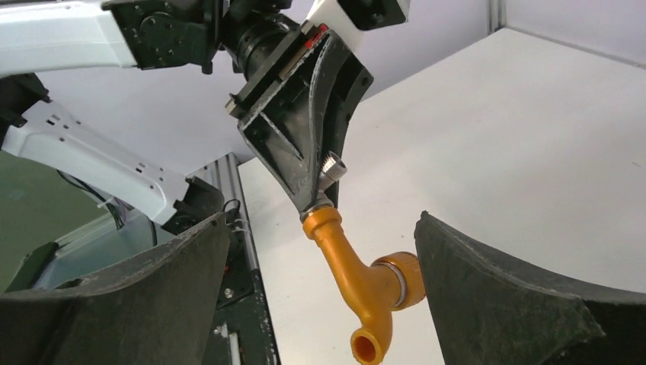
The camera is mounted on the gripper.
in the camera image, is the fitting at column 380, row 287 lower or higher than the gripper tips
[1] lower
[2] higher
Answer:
1
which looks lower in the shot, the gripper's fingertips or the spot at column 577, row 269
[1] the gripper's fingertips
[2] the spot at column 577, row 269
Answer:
2
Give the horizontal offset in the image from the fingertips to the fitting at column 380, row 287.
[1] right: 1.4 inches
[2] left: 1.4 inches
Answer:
1
